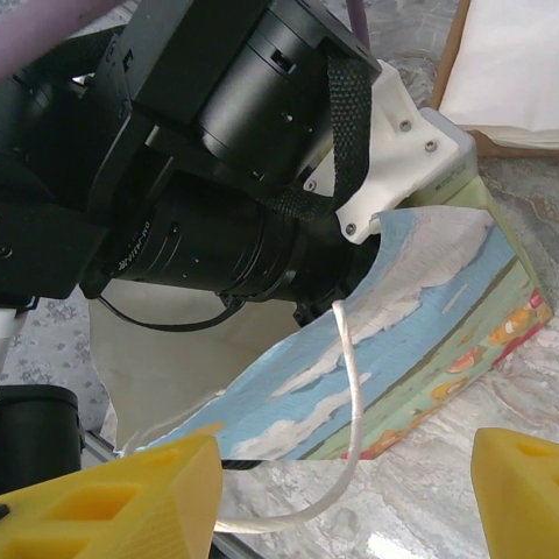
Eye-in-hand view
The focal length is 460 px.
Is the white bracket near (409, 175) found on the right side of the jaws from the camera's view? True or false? True
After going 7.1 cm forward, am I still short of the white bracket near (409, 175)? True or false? True
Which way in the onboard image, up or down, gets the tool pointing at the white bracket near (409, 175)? Up
